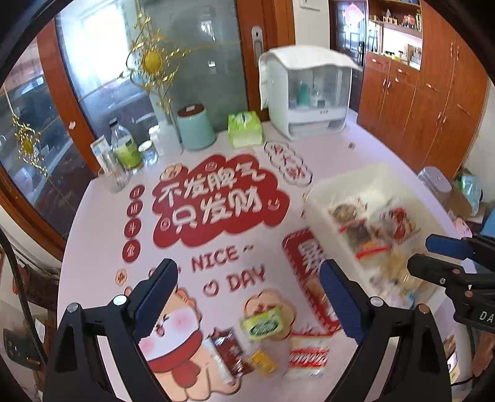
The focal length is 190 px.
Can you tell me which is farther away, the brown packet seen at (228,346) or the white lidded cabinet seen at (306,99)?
white lidded cabinet

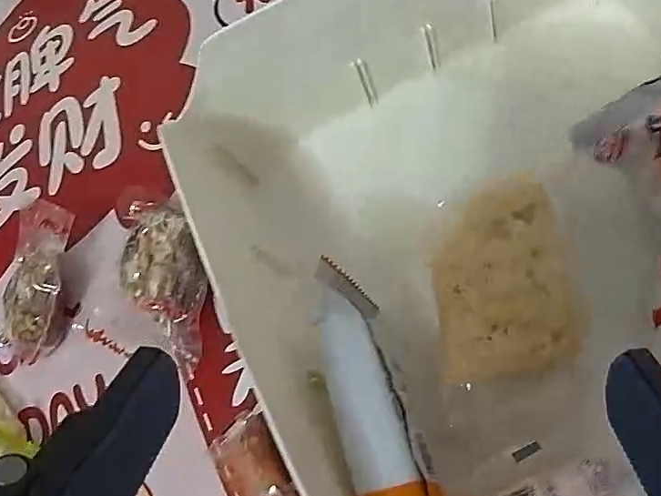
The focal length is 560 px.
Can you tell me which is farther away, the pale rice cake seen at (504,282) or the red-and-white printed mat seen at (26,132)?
red-and-white printed mat

